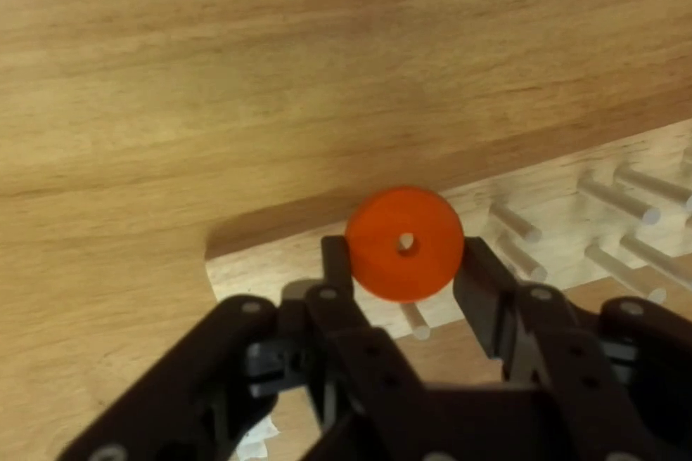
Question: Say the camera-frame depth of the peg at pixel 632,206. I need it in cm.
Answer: 17.4

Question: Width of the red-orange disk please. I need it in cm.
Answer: 3.4

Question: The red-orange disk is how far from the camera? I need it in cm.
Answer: 15.3

